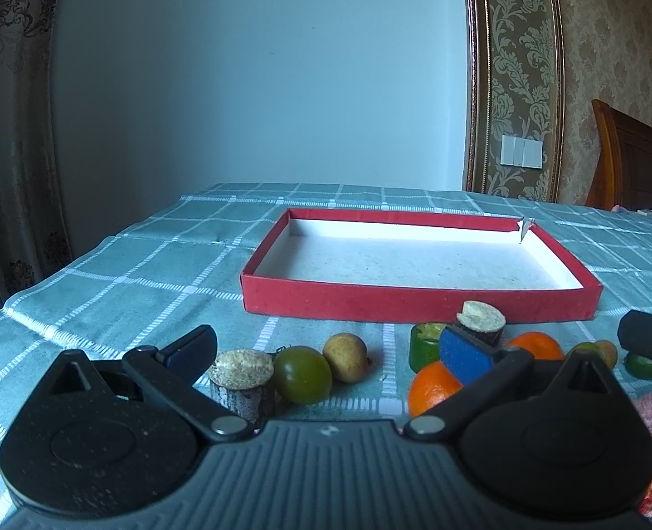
How far does the orange @ (432, 390) lie from the point of view of this shot? Give it in cm. Answer: 15.3
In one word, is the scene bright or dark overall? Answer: Bright
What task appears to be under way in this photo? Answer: A gripper appears to be set to pick up pieces of produce, possibly to place them in the empty box.
What distance separates the green tomato @ (303, 373) from the camera? Give it in cm. Answer: 17.2
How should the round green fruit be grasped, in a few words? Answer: Gently, without squeezing hard
